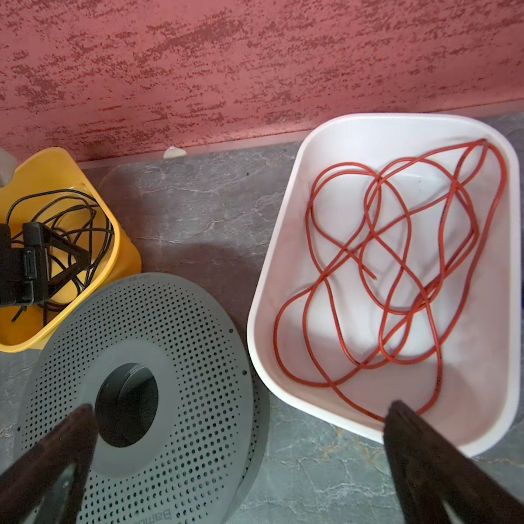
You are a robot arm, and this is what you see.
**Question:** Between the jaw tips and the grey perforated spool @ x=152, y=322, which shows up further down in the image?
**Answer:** The jaw tips

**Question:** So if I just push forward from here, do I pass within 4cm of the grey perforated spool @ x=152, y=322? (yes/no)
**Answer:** No

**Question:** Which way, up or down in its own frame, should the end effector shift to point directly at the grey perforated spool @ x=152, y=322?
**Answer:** Down

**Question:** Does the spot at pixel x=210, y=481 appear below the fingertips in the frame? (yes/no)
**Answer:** Yes

